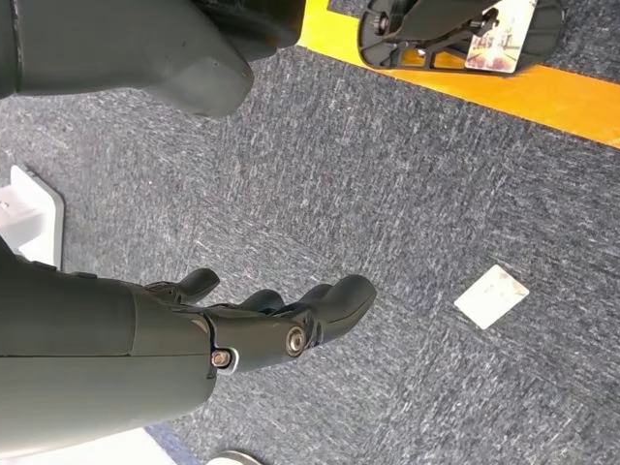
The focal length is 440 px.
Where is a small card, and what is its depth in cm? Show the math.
Pixel: (490, 295)
Edge pixels: (470, 319), (511, 277)
Span in the image = √((511 − 470)² + (319 − 277)²) = 59 px
Physical span ≈ 7.9 cm
Depth = focal length × physical span ÷ span in the image = 440 × 7.9 ÷ 59 = 58.9 cm
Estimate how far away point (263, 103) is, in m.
0.721
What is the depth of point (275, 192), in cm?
74.6
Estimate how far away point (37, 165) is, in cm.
128.1
